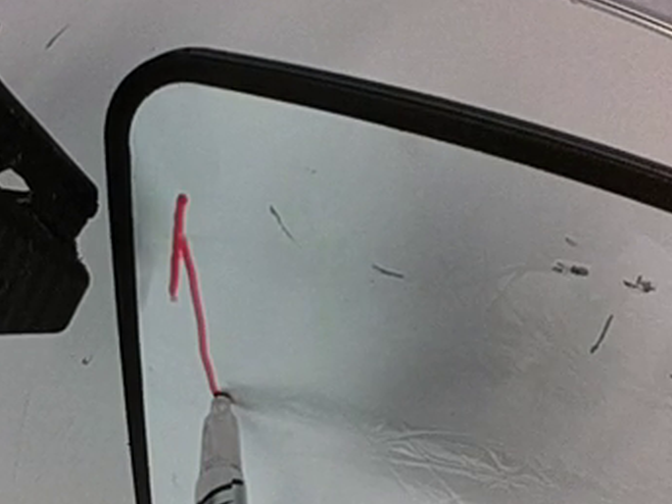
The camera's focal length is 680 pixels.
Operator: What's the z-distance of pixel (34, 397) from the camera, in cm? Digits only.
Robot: 30.2
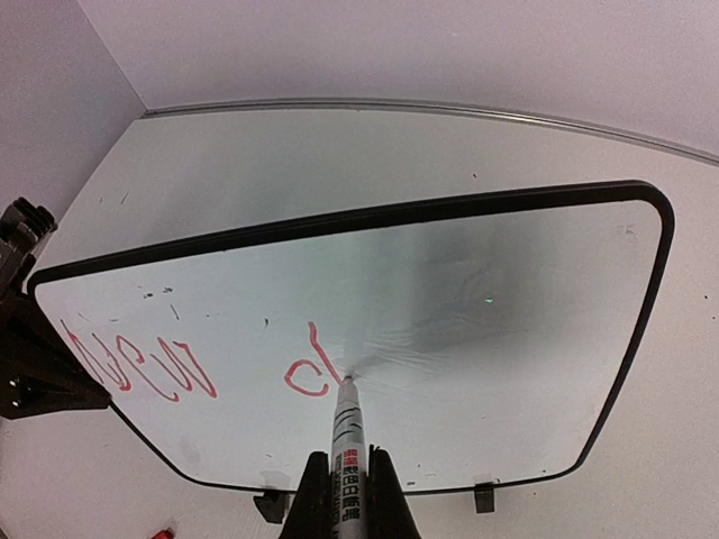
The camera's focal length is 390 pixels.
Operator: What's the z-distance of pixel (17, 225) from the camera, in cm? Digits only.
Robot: 13.5
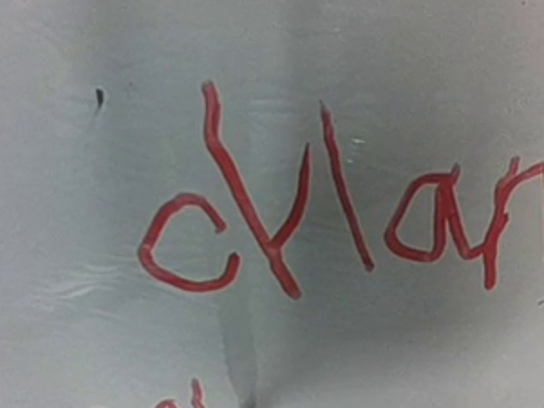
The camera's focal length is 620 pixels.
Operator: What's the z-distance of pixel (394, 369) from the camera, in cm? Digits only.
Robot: 15.0
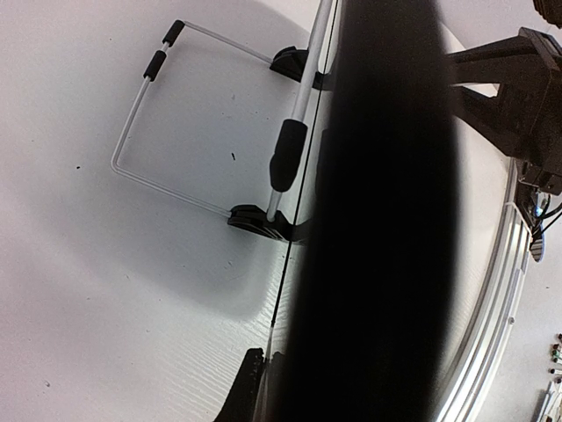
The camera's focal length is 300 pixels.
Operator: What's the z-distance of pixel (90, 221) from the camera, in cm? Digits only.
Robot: 19.0
